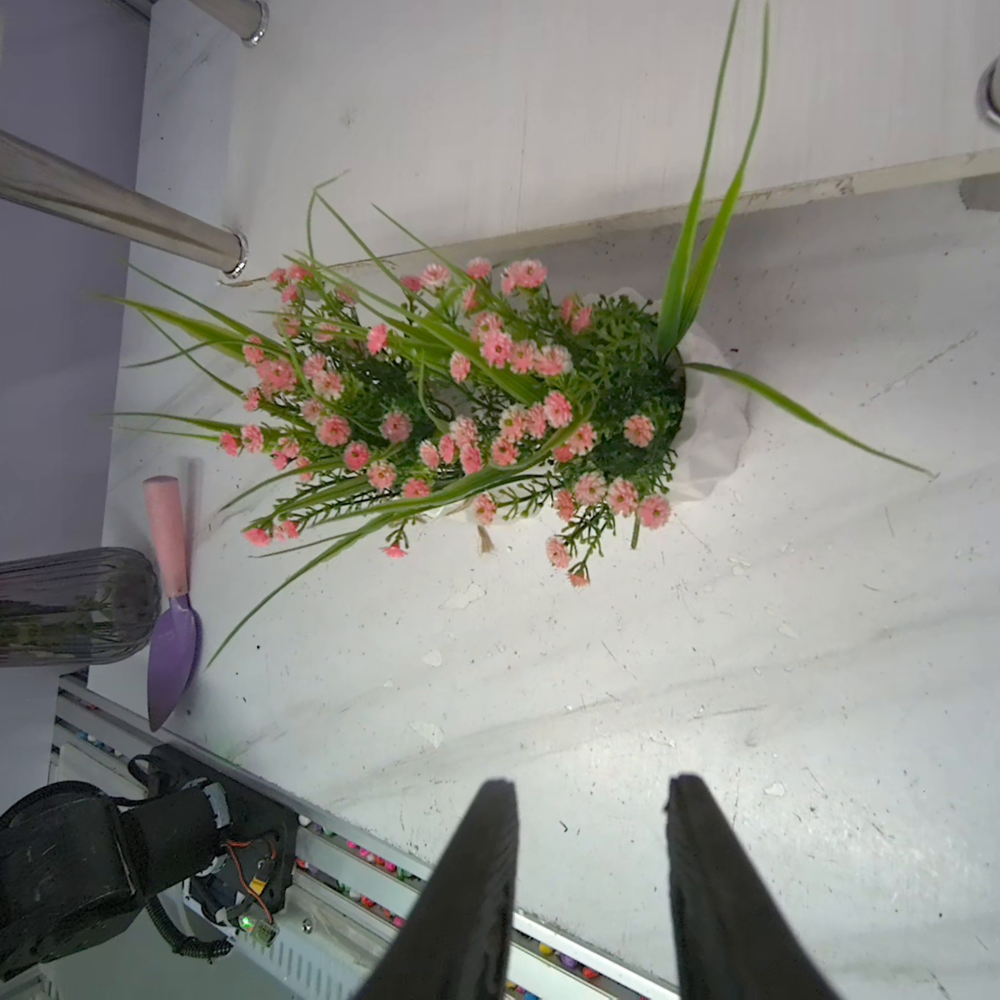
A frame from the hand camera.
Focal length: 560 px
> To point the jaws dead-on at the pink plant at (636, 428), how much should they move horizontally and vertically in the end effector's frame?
Right: 0.6 in and up: 0.8 in.
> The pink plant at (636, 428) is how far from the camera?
7.4 in.
